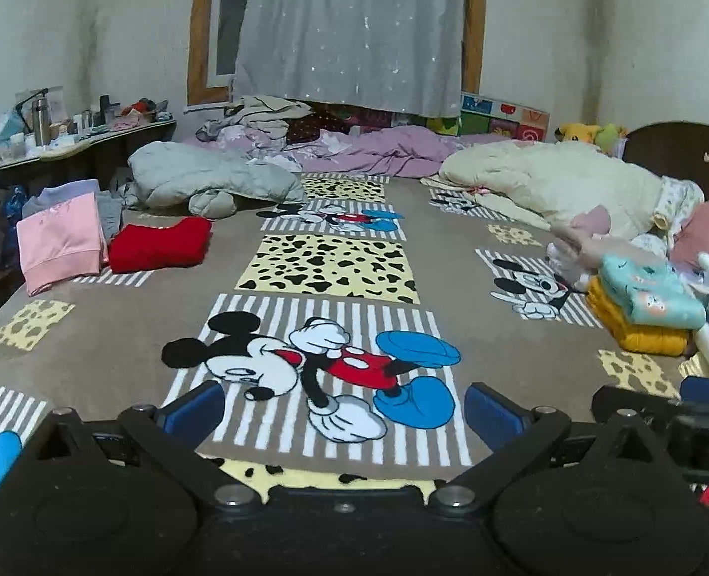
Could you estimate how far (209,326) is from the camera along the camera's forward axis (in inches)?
19.47

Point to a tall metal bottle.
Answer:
(39, 121)

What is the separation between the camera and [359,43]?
152.7 centimetres

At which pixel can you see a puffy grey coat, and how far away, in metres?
[209,181], 0.867 metres

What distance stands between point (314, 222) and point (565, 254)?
0.59 m

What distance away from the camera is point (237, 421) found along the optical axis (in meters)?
0.35

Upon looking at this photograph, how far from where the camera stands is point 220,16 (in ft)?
4.93

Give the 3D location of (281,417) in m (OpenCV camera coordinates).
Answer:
(-0.076, 0.135, 0.367)

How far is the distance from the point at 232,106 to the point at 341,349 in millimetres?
1541

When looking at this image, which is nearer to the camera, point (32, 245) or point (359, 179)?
point (32, 245)

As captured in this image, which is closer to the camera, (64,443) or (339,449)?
(64,443)

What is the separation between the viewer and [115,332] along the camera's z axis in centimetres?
45.4

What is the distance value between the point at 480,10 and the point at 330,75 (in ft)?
2.88

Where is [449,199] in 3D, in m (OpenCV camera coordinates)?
(0.325, -0.303, 1.219)

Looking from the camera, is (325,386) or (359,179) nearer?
(325,386)

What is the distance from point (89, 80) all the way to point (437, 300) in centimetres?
235.7

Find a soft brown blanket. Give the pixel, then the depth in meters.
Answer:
(444, 256), 0.777 meters

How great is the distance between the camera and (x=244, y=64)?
1565mm

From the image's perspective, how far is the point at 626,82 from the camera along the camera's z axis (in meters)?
1.29

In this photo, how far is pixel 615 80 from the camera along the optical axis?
1376 mm
